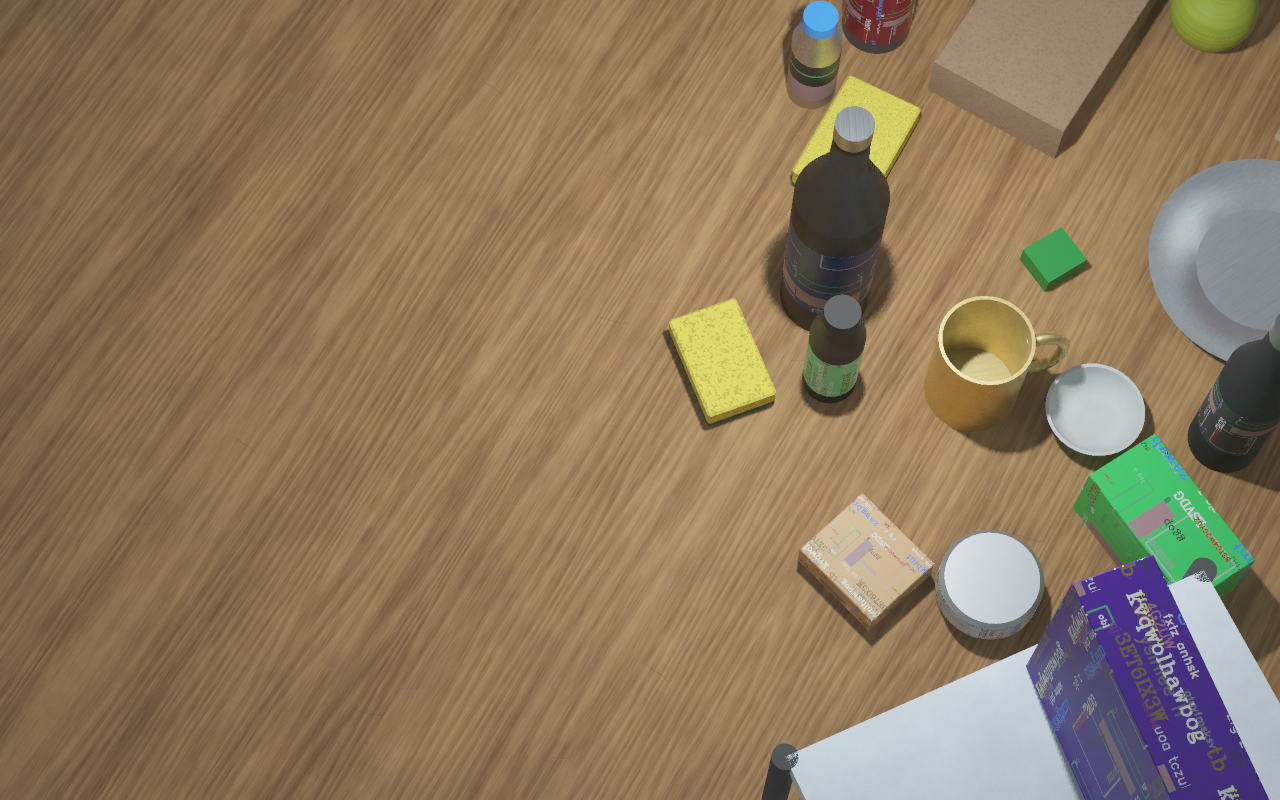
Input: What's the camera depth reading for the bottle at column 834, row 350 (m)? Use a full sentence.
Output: The z-distance from the camera to the bottle at column 834, row 350 is 1.92 meters.
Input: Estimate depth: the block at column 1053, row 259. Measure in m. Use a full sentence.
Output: The z-distance from the camera to the block at column 1053, row 259 is 2.04 meters.
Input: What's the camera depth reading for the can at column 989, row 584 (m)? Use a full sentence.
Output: The depth of the can at column 989, row 584 is 1.92 meters.
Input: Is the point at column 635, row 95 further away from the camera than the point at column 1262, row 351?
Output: yes
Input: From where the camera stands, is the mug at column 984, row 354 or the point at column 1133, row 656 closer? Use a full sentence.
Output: Of the mug at column 984, row 354 and the point at column 1133, row 656, the camera is closer to the point at column 1133, row 656.
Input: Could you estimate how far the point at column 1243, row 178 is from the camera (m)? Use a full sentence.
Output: The estimated depth of the point at column 1243, row 178 from the camera is 2.08 meters.
